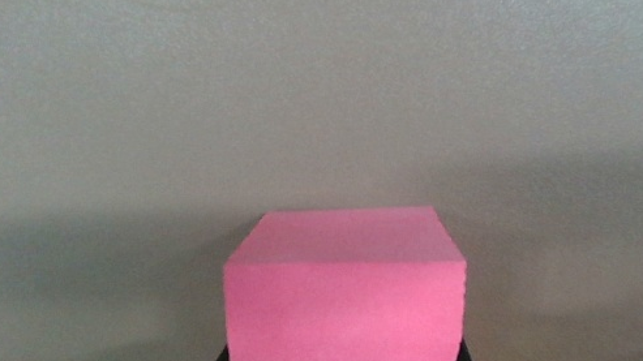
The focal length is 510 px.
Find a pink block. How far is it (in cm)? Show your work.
Location: (344, 301)
Endpoints: (228, 340), (459, 340)
Span in the image = 459 - 228 = 231 px
Physical span ≈ 5.6 cm
Distance from the camera = focal length × physical span / span in the image = 510 × 5.6 / 231 = 12.4 cm
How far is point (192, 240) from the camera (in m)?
0.184
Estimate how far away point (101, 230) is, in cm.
18.5
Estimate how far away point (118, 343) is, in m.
0.190
